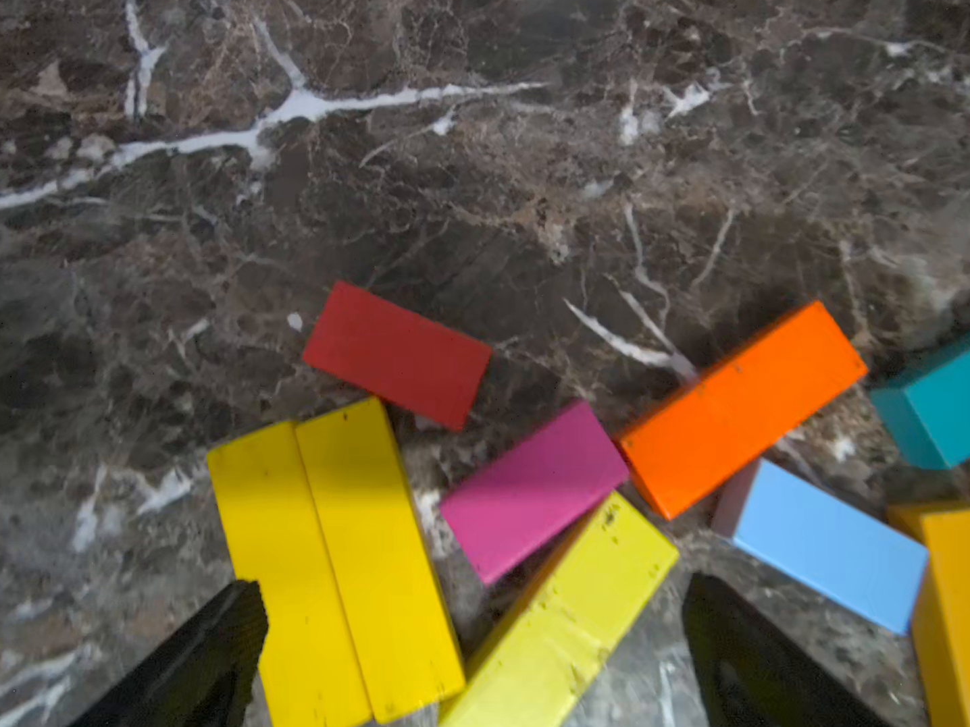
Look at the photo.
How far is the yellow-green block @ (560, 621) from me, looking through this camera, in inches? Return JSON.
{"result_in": 5.8}
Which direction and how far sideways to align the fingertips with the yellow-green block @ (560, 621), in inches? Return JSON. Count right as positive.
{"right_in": 1.2}
